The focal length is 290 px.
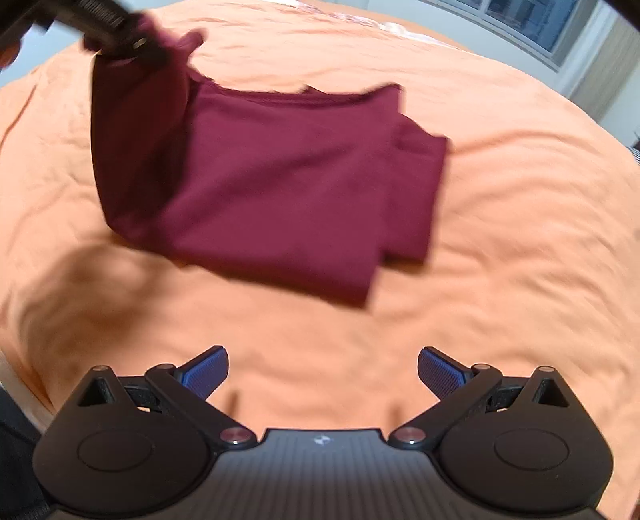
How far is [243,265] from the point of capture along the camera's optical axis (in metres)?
0.22

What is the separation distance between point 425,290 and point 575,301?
0.542 ft

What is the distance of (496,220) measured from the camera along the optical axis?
0.26m

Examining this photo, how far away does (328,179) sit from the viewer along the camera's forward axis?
263mm

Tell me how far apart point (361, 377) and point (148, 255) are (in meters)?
0.21

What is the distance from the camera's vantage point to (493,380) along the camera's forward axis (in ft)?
0.25

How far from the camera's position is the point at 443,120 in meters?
0.34

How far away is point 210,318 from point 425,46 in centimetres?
69.5

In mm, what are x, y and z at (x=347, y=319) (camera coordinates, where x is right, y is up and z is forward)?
(17, -31, 220)

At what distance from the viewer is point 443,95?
381 mm

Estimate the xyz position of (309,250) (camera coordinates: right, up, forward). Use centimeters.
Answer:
(-1.1, 2.1, 22.4)

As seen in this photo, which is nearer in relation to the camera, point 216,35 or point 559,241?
point 559,241

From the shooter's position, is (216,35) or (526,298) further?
(216,35)

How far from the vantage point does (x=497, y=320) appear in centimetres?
21.7

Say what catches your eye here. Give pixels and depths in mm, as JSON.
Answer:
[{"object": "maroon garment", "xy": [279, 180], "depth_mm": 257}, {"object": "orange bedsheet", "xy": [520, 239], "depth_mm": 245}]

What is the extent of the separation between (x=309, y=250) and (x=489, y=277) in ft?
0.54

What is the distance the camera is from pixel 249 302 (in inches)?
8.63

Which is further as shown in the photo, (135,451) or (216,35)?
(216,35)
